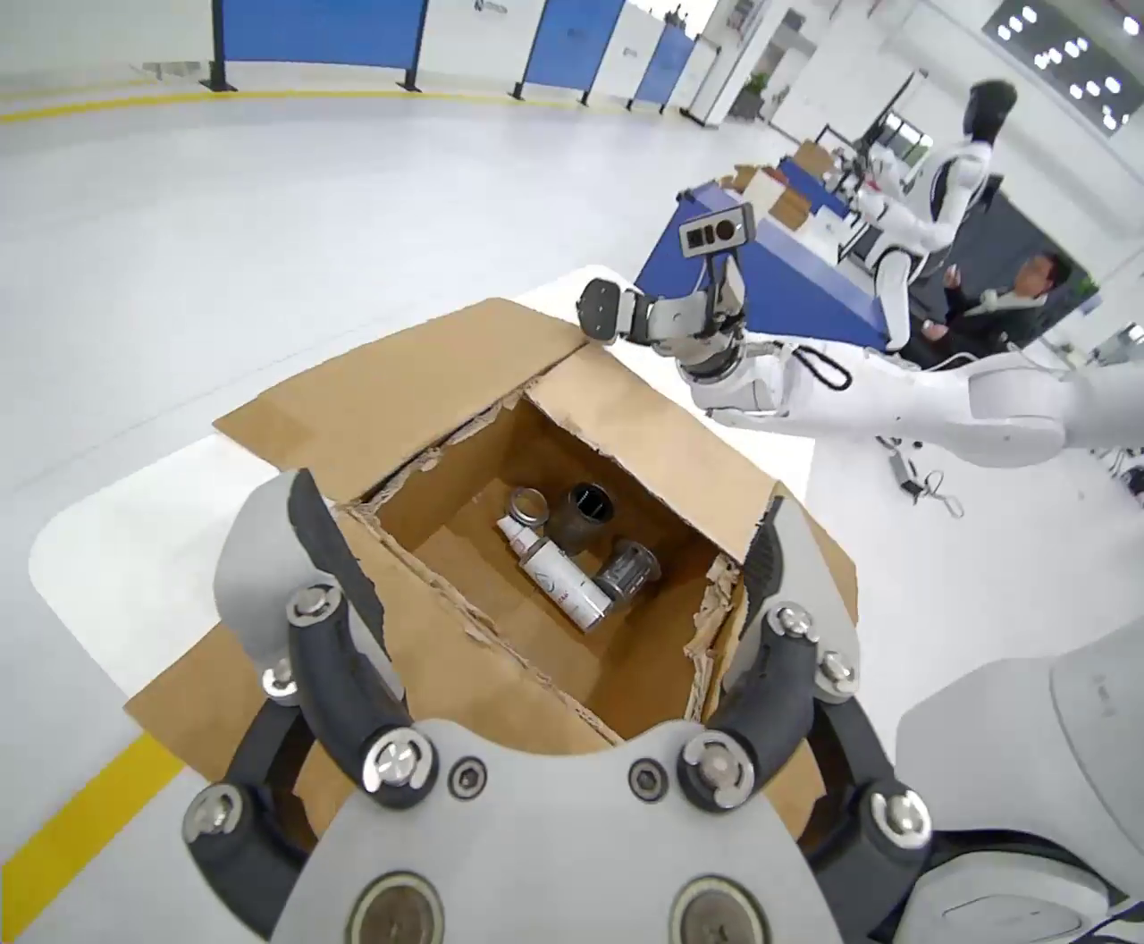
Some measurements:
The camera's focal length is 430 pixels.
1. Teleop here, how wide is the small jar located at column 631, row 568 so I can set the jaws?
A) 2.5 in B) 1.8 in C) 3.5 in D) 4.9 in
B
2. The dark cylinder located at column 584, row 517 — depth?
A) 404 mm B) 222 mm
A
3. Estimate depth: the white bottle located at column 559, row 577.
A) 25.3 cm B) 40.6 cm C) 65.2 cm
B
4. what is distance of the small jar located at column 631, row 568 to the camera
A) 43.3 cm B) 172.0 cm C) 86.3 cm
A
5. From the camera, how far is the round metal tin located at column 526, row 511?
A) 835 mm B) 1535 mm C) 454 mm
C
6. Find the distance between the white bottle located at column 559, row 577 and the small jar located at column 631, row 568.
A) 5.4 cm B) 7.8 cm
B
